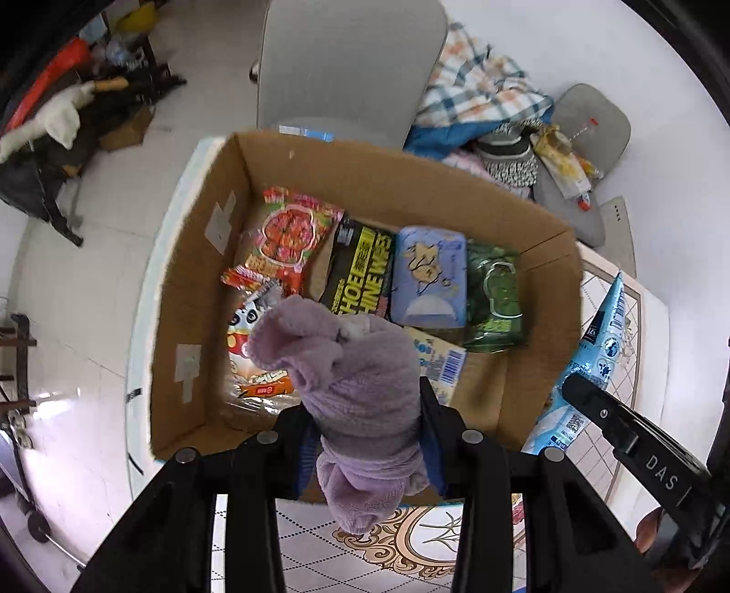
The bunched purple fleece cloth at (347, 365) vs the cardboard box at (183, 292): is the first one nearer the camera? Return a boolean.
True
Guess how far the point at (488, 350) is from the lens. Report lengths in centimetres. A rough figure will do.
25
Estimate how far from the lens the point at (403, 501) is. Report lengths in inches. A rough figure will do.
6
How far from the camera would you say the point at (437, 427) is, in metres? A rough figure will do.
0.08
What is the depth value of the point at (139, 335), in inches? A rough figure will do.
9
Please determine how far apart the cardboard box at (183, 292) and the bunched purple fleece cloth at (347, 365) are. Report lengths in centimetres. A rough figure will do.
15
